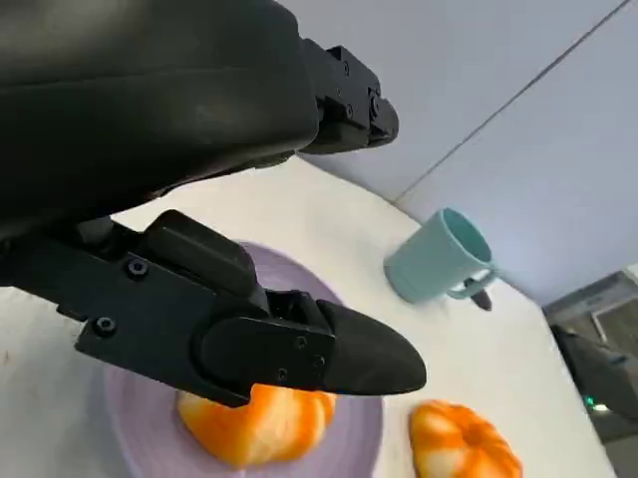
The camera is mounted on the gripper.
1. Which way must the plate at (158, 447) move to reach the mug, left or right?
Right.
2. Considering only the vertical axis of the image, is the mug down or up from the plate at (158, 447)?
Up.
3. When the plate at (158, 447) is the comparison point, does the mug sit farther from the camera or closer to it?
Farther.
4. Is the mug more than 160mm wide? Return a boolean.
False
